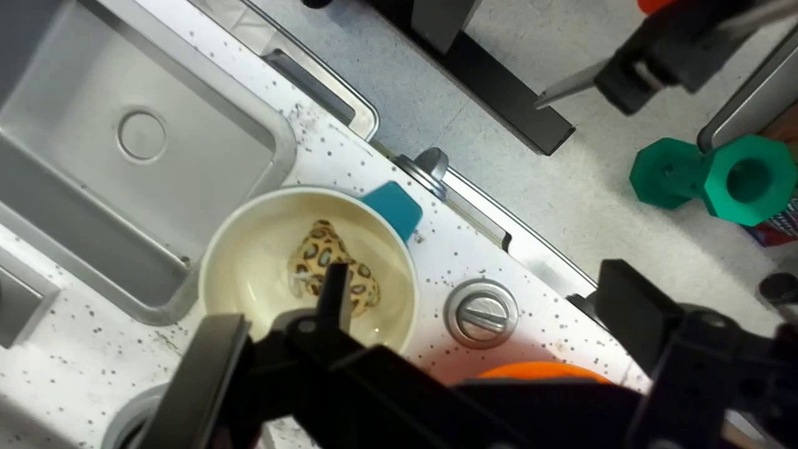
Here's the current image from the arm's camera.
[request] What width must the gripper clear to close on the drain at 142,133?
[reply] Close to 4.1 centimetres.
